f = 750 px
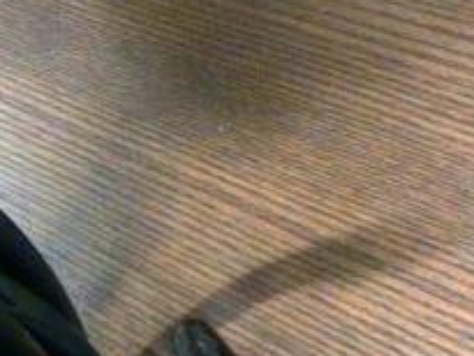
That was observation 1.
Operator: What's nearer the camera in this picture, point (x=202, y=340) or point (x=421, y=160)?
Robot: Point (x=202, y=340) is in front.
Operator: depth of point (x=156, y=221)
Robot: Maybe 19.3 centimetres.
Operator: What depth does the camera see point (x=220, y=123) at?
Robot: Somewhere near 18.7 centimetres.
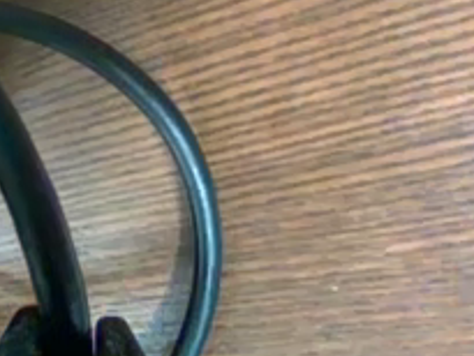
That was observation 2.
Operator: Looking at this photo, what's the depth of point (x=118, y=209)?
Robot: Its depth is about 15.8 centimetres.
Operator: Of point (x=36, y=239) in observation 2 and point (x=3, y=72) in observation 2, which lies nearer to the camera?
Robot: Point (x=36, y=239) in observation 2, I think.
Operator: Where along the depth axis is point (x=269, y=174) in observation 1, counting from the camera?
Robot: About 18.3 centimetres.
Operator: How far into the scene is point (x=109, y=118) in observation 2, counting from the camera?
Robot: That's 15.0 centimetres.
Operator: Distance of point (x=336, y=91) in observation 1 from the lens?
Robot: 17.7 centimetres, roughly.
